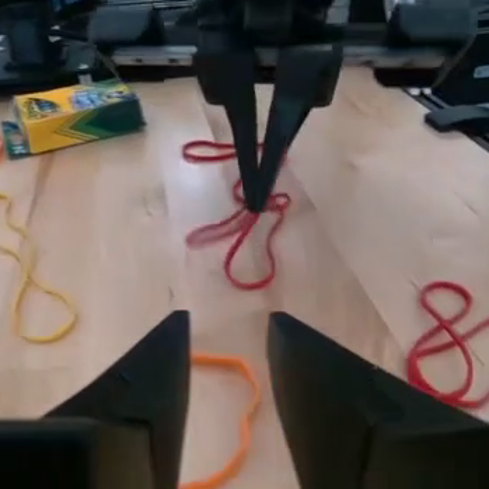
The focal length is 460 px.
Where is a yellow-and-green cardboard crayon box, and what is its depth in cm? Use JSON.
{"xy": [69, 116], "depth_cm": 36.5}
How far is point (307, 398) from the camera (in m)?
0.08
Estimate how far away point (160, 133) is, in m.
0.39
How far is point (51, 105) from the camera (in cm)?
38.7
